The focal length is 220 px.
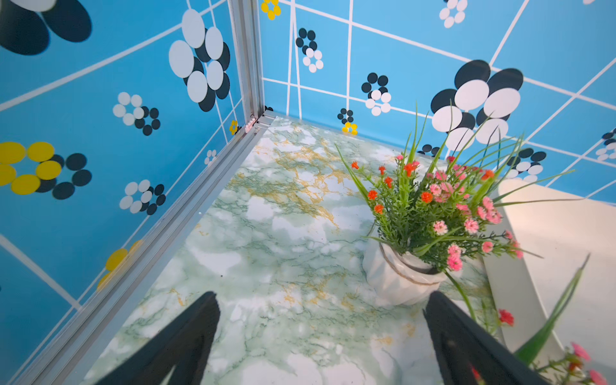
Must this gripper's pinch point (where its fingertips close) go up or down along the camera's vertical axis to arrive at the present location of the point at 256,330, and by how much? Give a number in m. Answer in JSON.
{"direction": "down", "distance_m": 0.105}

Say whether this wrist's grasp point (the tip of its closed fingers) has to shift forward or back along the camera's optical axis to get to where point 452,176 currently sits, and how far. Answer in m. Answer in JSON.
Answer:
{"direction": "forward", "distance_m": 0.104}

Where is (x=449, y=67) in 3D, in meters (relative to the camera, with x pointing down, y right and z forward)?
(-0.196, 0.242, 0.395)

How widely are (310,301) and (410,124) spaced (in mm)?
396

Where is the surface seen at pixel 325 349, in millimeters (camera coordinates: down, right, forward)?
(172, 8, 235)

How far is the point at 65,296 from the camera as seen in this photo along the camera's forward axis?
241 mm

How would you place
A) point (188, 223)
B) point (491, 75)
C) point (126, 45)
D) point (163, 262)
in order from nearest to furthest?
point (126, 45)
point (163, 262)
point (188, 223)
point (491, 75)

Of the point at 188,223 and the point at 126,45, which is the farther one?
the point at 188,223

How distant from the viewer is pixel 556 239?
365mm

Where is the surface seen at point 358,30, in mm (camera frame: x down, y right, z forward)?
(-258, 75, 394)

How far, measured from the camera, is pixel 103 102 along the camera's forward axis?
230 millimetres

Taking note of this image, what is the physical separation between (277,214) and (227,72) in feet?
0.933

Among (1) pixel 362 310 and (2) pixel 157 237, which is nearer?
(1) pixel 362 310

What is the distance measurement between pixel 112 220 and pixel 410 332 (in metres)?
0.388

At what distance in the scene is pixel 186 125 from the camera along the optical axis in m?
0.353

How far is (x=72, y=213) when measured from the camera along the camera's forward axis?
22.7 centimetres

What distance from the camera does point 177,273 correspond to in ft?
0.869

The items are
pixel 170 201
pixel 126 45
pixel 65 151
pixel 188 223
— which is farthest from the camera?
pixel 170 201

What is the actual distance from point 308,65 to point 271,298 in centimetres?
41.2

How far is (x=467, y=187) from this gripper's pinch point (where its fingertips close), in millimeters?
166

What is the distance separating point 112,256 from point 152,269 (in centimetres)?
6.3

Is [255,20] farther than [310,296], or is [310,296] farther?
[255,20]

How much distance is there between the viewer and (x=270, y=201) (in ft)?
1.146

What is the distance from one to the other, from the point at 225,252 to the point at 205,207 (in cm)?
8.2

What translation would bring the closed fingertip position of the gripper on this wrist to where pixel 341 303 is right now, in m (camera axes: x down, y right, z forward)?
(0.091, 0.030, 0.171)

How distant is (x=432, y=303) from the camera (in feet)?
0.301

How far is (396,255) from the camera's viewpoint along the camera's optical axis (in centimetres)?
23.9
